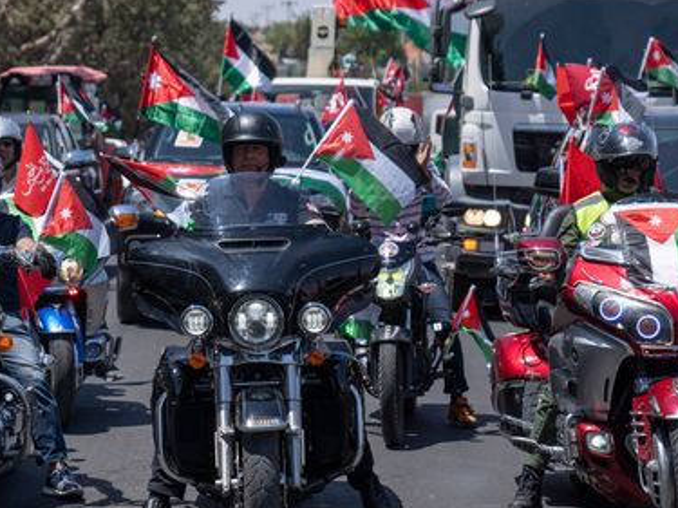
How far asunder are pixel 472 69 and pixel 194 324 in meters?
11.2

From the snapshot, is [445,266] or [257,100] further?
[257,100]

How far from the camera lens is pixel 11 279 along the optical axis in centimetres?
857

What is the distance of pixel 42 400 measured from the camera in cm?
825

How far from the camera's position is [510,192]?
17609mm

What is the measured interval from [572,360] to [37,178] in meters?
3.65

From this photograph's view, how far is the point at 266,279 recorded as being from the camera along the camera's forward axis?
6.89m

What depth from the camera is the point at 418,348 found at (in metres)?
10.4

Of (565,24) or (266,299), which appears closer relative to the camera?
(266,299)

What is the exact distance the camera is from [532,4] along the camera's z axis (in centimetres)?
1751

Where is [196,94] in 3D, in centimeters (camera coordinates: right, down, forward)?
(-92, -103, 1142)

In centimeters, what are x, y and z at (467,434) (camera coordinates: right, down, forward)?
(76, 107, 1063)

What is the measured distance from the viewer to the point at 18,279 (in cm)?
864

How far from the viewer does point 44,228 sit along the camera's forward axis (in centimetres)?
995

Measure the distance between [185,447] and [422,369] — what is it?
323 cm

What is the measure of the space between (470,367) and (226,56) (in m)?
6.49

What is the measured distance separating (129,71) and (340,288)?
50.2 m

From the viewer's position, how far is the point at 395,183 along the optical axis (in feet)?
30.3

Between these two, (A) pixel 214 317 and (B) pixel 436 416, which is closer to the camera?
(A) pixel 214 317

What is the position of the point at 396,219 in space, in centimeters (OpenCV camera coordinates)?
(33, -20, 1031)

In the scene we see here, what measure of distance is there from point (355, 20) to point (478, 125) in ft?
7.09

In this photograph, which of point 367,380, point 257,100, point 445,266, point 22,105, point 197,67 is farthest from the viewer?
point 197,67

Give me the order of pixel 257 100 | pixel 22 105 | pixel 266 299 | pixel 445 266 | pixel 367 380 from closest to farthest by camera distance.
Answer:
pixel 266 299 → pixel 367 380 → pixel 445 266 → pixel 257 100 → pixel 22 105
